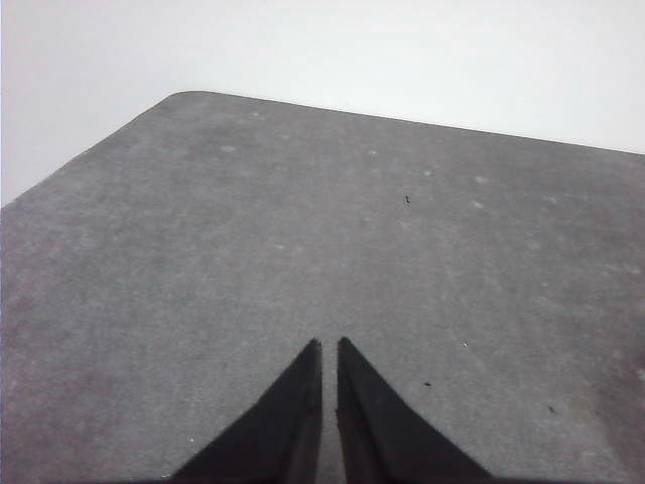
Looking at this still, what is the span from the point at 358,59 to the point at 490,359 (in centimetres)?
52.0

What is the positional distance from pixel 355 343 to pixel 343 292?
0.051m

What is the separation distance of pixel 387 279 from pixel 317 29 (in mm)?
457

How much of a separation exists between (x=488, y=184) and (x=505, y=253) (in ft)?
0.511

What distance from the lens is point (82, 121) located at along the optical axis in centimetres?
73.5

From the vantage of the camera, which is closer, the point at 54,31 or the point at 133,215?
the point at 133,215

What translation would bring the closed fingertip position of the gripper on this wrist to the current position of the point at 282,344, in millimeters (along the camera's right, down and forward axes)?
(-31, 34, 164)

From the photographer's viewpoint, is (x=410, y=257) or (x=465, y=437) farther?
(x=410, y=257)

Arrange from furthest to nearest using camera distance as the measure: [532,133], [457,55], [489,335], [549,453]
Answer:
[532,133] → [457,55] → [489,335] → [549,453]

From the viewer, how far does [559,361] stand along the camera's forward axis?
305 millimetres

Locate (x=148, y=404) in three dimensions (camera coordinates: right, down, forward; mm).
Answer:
(-95, 85, 240)

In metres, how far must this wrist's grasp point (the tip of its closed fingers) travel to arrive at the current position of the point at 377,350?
0.176

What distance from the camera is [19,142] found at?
29.75 inches

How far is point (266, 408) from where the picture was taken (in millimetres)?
87

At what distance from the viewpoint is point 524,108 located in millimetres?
702

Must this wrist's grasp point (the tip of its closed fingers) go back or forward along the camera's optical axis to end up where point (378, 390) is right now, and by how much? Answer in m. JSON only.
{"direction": "back", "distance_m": 0.031}

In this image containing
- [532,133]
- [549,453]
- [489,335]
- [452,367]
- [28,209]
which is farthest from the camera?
[532,133]

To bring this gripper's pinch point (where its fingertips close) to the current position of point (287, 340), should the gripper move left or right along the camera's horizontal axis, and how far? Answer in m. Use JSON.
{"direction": "left", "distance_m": 0.028}

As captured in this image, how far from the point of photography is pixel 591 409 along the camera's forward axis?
0.896 ft

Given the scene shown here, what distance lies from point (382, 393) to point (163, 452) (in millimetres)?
171

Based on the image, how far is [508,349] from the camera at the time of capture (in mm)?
309

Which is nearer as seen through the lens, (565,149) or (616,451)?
(616,451)

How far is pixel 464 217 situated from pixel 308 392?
1.321 feet

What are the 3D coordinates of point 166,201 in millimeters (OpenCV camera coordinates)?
(-150, -38, 422)

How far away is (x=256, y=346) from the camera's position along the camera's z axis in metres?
0.283

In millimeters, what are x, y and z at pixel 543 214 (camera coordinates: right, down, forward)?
(230, -30, 496)

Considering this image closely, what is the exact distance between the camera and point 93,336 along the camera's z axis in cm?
27.5
